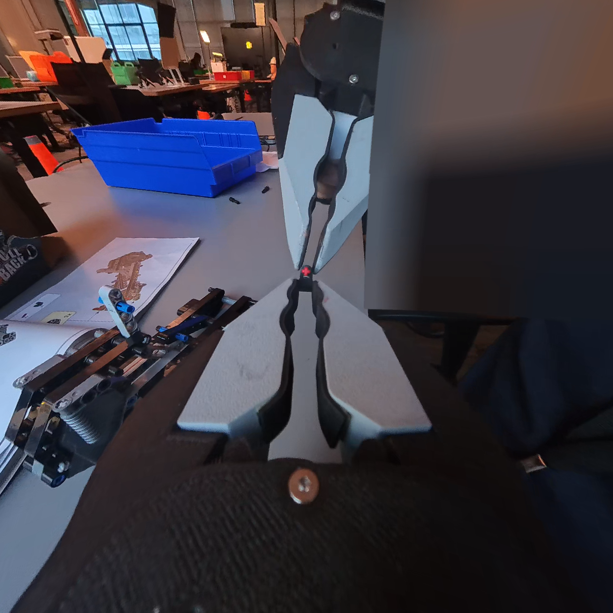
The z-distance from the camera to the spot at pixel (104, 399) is 14.3 centimeters.
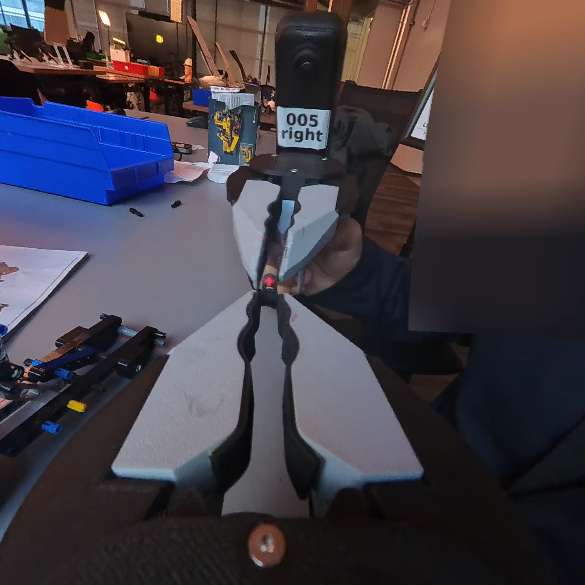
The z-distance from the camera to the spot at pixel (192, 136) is 119.7 centimeters.
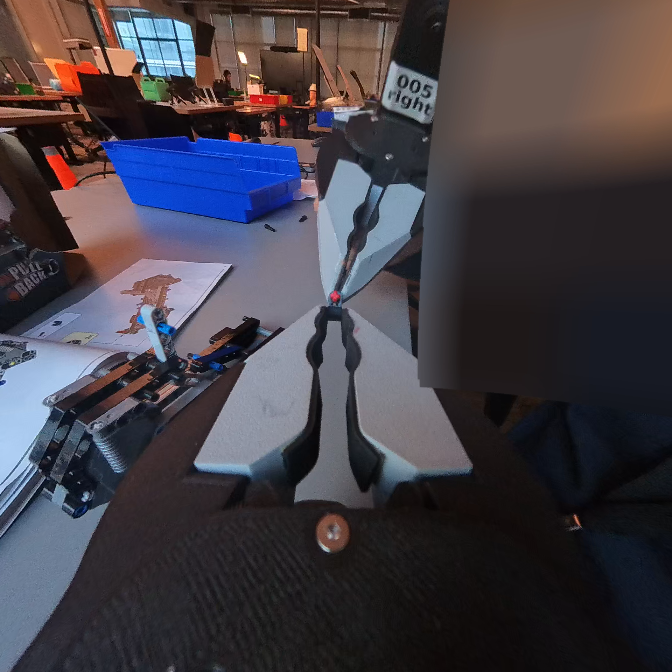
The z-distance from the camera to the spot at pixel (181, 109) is 246.6 centimeters.
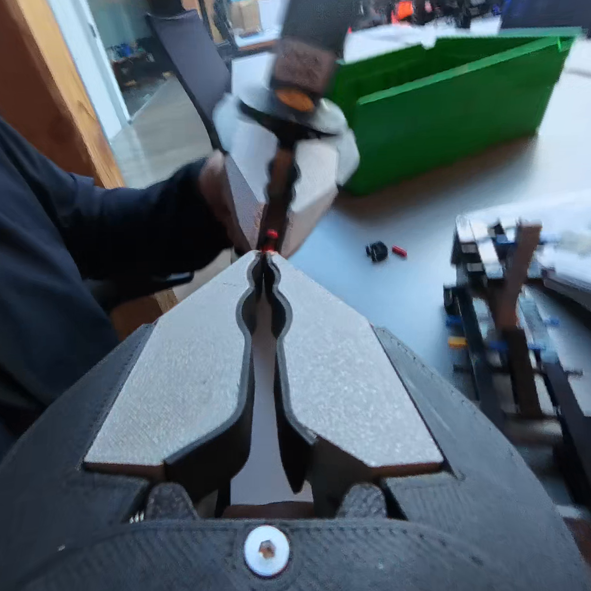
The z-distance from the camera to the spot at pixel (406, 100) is 37.5 centimeters.
